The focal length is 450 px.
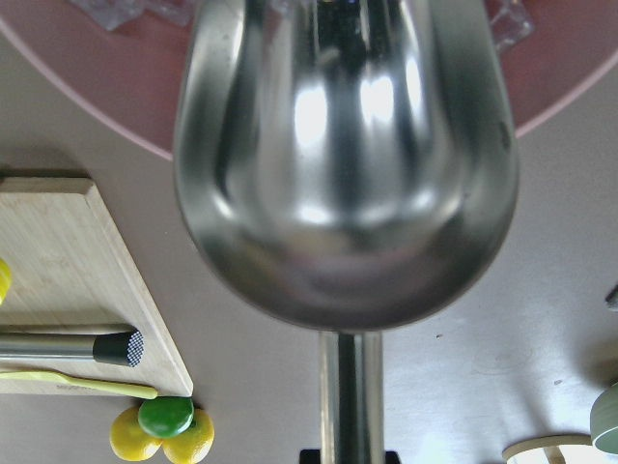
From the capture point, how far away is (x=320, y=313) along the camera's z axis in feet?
0.314

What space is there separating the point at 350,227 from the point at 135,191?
0.254 m

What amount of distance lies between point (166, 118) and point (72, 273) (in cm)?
24.6

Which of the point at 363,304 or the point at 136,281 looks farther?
the point at 136,281

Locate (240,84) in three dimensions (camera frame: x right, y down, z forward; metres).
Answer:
(-0.015, -0.031, 0.096)

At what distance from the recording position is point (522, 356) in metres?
0.471

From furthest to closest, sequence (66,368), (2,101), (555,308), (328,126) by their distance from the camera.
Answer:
(66,368) → (555,308) → (2,101) → (328,126)

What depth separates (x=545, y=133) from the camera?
0.869ft

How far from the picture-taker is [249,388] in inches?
21.35

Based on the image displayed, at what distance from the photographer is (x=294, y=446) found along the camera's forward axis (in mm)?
705

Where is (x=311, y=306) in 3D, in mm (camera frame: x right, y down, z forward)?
(0, 16, 95)

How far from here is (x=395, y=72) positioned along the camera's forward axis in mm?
88

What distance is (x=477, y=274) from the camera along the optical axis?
4.07 inches

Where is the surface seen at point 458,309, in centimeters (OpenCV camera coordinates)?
(13.5, 7.2, 40.7)

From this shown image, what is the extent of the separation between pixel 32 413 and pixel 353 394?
2.286 feet

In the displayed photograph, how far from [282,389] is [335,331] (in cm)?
47.8

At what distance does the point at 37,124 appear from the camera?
0.267m

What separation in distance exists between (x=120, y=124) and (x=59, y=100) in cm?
13.5

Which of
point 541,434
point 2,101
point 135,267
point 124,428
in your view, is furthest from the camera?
point 541,434

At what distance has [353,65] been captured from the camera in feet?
0.287

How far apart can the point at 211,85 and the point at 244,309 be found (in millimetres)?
333

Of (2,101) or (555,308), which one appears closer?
(2,101)

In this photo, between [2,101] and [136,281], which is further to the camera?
[136,281]
